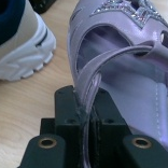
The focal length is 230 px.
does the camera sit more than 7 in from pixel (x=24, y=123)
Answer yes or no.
yes
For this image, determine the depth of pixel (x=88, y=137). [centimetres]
Pixel (x=88, y=137) sits about 8.8 cm away.
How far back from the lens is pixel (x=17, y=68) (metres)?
The depth is 0.249 m.
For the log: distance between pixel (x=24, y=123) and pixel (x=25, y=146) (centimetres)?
I'd say 2.6 cm.
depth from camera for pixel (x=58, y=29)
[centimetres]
Maybe 32.4 cm.
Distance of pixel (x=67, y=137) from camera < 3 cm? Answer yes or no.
no
